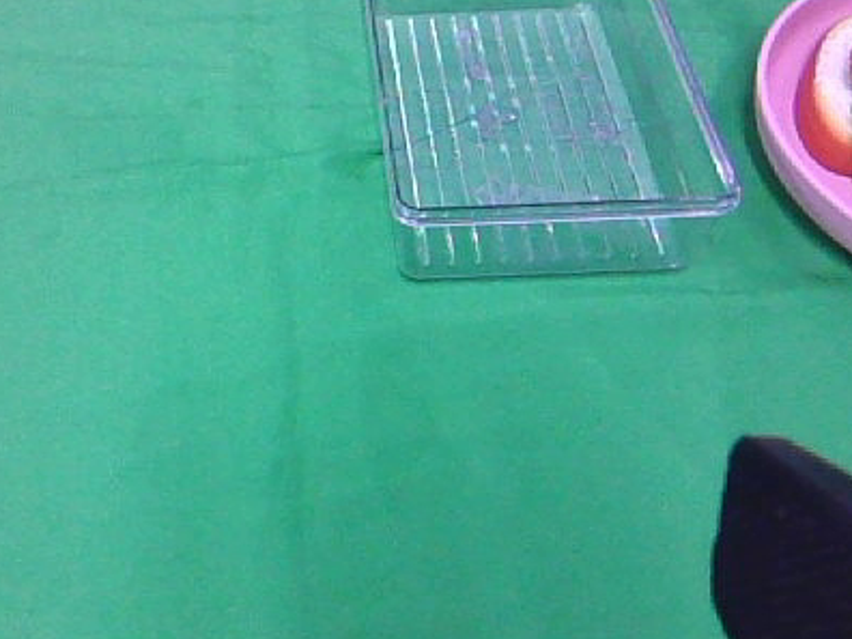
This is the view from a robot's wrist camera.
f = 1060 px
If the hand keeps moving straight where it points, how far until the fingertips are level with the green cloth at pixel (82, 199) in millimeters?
351 mm
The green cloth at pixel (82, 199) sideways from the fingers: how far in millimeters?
Left by 89 mm
